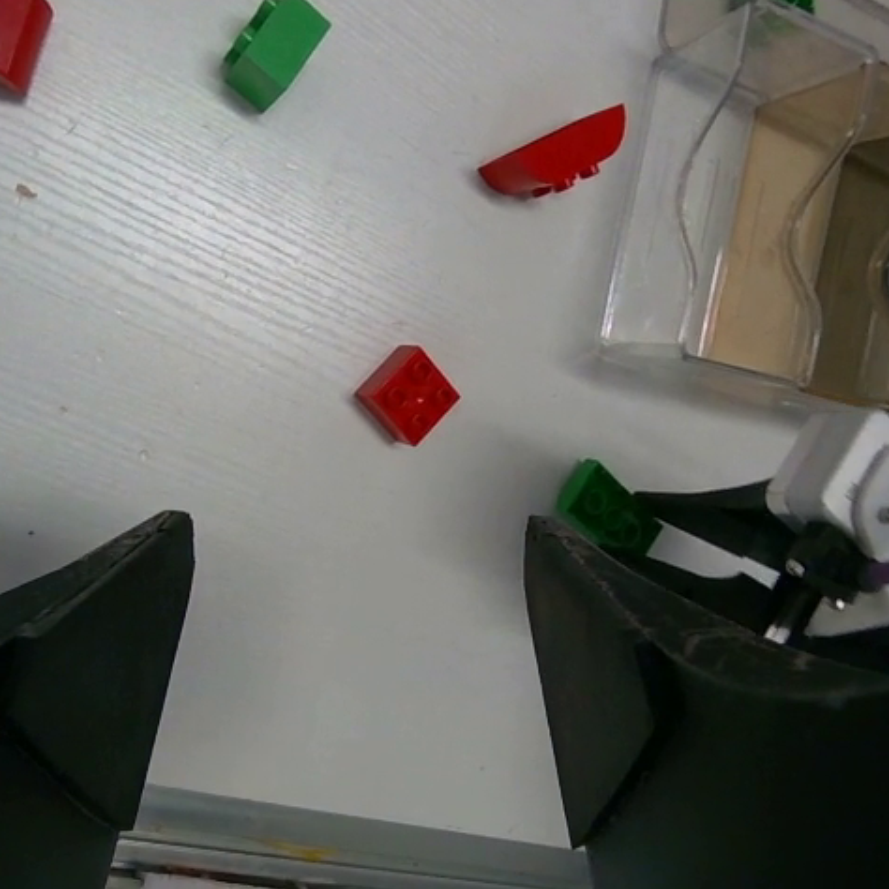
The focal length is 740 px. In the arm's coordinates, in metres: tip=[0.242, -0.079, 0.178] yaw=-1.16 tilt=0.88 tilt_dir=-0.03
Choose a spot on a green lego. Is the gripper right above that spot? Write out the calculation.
Green lego: at (272, 47)
Spot straight below the gripper: (181, 447)
Error right in the picture ≈ 0.028 m
Error up in the picture ≈ 0.147 m
Picture right, in the arm's axes = (cos(yaw), sin(yaw)) = (cos(-1.16), sin(-1.16)) = (0.399, -0.917)
Picture up, in the arm's axes = (-sin(yaw), cos(yaw)) = (0.917, 0.399)
Move = error right * picture right + error up * picture up = 0.028 * (0.399, -0.917) + 0.147 * (0.917, 0.399) = (0.146, 0.033) m
New position = tip + move = (0.242, -0.079) + (0.146, 0.033) = (0.388, -0.046) m
Distance to move = sqrt(0.146^2 + 0.033^2) = 0.150 m
Lined up (within 0.02 m)? 0.150 >= 0.02, so no
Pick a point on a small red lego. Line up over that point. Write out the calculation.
Small red lego: at (406, 394)
Spot straight below the gripper: (181, 447)
Error right in the picture ≈ 0.091 m
Error up in the picture ≈ 0.020 m
Picture right, in the arm's axes = (cos(yaw), sin(yaw)) = (cos(-1.16), sin(-1.16)) = (0.399, -0.917)
Picture up, in the arm's axes = (-sin(yaw), cos(yaw)) = (0.917, 0.399)
Move = error right * picture right + error up * picture up = 0.091 * (0.399, -0.917) + 0.020 * (0.917, 0.399) = (0.055, -0.075) m
New position = tip + move = (0.242, -0.079) + (0.055, -0.075) = (0.297, -0.154) m
Distance to move = sqrt(0.055^2 + (-0.075)^2) = 0.093 m
Lined up to begin with (within 0.02 m)? 0.093 >= 0.02, so no
